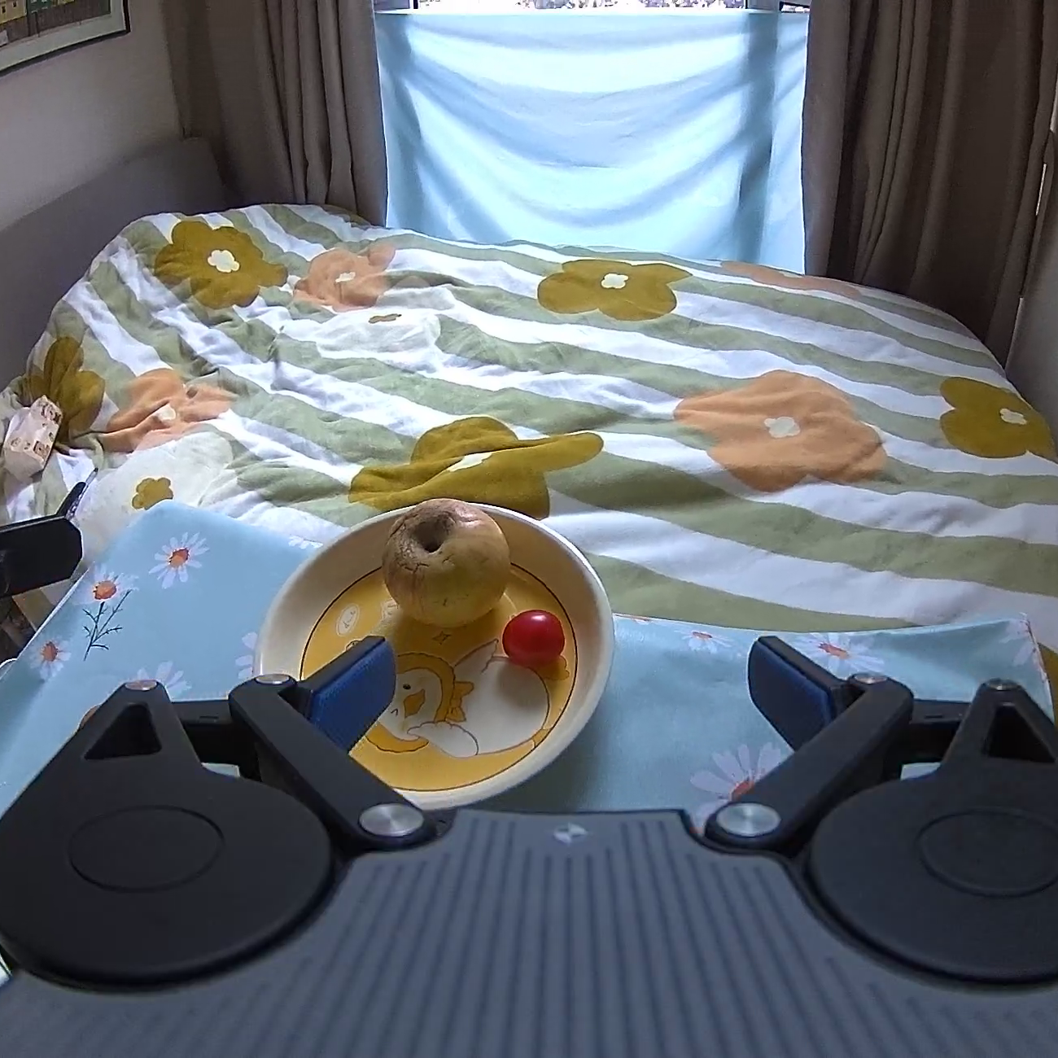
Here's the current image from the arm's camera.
Which of the two, the wrinkly brown apple or the little red tomato at (534, 633), is physically smaller? Format: JSON
=> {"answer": "little red tomato"}
which way should the blue daisy cloth at (172, 608) move sideways to be horizontally centered in the image? one word please. Format: JSON
=> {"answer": "right"}
The bowl at (470, 721): which way does the blue daisy cloth at (172, 608) have to move to get there, right or left? Format: JSON
=> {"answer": "right"}
Horizontally in the photo, is the path from the wrinkly brown apple to the blue daisy cloth at (172, 608) to the right or to the left? Format: JSON
=> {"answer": "left"}
Which direction, right or left, would a robot push the little red tomato at (534, 633) to get it to the blue daisy cloth at (172, 608)? Format: JSON
=> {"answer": "left"}
